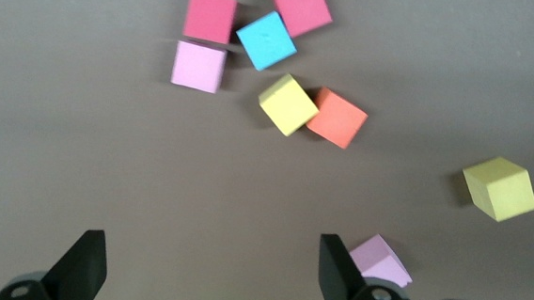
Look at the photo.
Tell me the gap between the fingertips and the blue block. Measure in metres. Roughly 0.364 m
